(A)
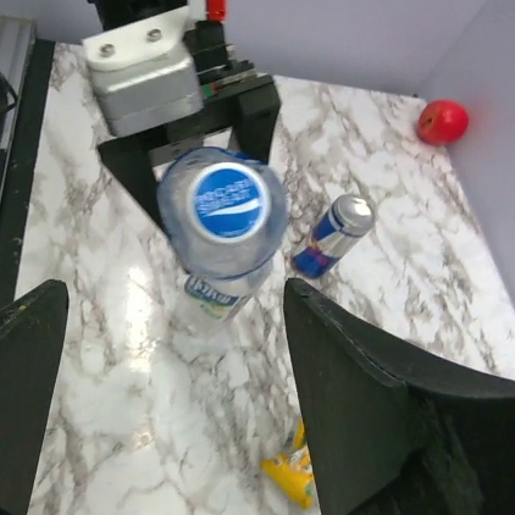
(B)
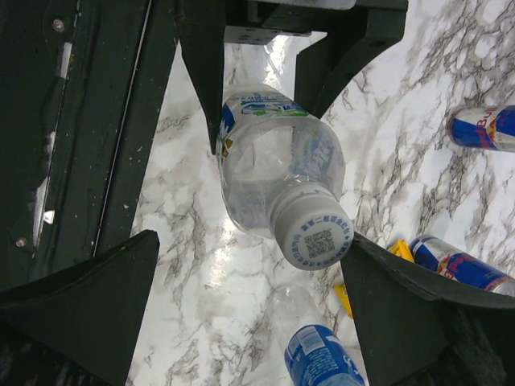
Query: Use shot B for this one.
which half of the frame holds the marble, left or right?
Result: right
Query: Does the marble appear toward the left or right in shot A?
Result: left
